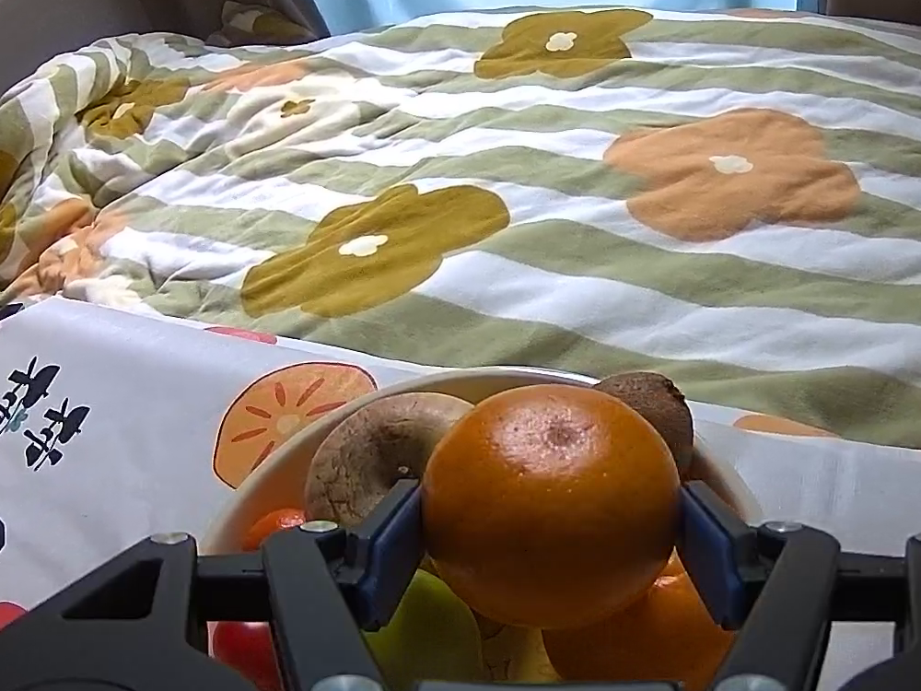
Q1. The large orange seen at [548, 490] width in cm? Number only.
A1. 4.8

